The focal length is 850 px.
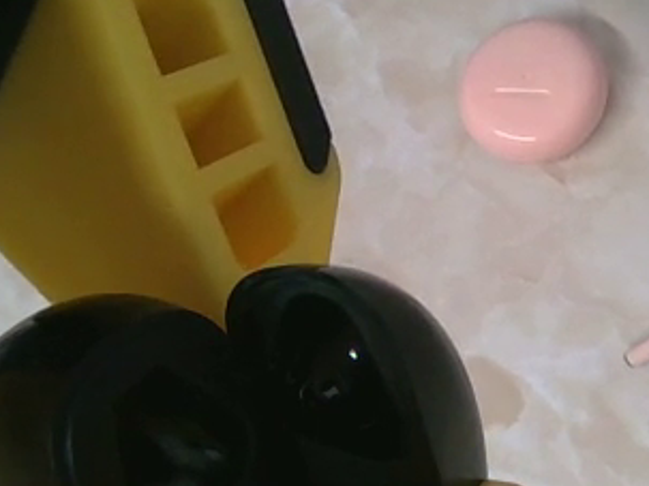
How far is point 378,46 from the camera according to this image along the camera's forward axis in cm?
31.8

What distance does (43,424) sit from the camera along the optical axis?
84 mm

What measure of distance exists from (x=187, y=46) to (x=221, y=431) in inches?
1.73

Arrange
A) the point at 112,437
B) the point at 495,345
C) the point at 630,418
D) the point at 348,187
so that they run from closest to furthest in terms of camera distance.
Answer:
the point at 112,437
the point at 630,418
the point at 495,345
the point at 348,187

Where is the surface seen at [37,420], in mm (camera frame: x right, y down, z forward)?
(-27, 17, 84)

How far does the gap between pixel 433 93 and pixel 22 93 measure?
0.214 meters

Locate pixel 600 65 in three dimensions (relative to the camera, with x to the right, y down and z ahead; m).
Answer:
(0.088, -0.057, 0.259)

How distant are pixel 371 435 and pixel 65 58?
0.170 ft

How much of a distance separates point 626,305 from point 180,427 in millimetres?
195

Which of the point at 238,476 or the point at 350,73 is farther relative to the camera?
the point at 350,73

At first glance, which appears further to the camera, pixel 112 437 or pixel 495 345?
pixel 495 345

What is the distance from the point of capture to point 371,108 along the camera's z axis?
1.024 feet

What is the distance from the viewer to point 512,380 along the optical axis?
262 millimetres

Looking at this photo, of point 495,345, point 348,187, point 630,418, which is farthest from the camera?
point 348,187

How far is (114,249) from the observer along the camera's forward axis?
107mm

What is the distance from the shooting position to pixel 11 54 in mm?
102

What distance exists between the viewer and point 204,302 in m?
0.099

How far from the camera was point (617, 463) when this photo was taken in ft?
0.789

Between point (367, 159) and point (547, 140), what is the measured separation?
0.239ft

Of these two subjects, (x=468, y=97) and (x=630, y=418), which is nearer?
(x=630, y=418)

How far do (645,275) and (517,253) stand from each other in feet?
0.139

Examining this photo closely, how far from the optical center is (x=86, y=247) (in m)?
0.111

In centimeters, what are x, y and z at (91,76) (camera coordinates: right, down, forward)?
(-2.4, -1.8, 9.3)
